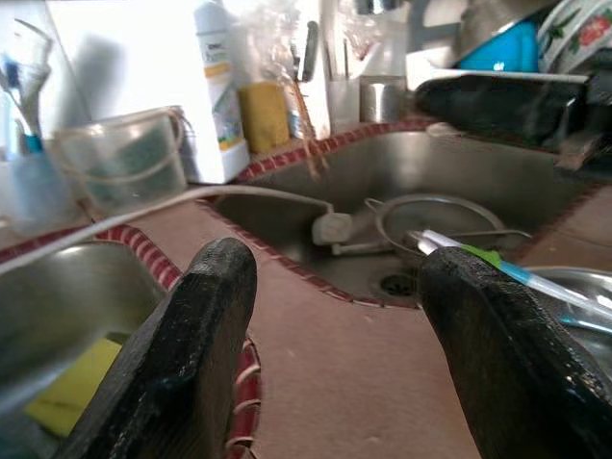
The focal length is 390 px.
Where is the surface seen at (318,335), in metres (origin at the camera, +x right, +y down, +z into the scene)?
(0.008, 0.065, 0.237)

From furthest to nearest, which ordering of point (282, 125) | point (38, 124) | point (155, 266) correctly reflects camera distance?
point (282, 125) > point (38, 124) > point (155, 266)

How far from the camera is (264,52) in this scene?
48.9cm

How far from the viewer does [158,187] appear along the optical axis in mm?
400

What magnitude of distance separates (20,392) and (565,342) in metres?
0.492

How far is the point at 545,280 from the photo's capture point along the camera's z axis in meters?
0.218

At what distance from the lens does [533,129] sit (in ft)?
0.581

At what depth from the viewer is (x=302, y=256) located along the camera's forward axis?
22.98 inches

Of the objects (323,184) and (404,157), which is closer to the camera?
(323,184)

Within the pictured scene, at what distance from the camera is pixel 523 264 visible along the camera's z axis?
0.282 metres

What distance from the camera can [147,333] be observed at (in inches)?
2.51

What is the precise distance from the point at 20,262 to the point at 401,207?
0.480 meters

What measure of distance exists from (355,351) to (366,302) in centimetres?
4.4

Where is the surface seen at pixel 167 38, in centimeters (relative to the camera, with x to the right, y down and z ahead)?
(-14.0, -19.4, 39.3)

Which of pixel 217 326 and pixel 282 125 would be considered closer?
pixel 217 326

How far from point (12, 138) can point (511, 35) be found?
2.153 ft

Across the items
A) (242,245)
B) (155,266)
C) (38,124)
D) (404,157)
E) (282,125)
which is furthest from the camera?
(404,157)

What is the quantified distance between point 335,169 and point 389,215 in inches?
4.22

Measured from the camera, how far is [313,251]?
1.933 ft

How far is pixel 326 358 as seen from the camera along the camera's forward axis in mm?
221

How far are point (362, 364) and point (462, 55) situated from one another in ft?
1.968

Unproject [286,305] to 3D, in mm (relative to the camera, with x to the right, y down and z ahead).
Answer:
(-13, 52, 264)
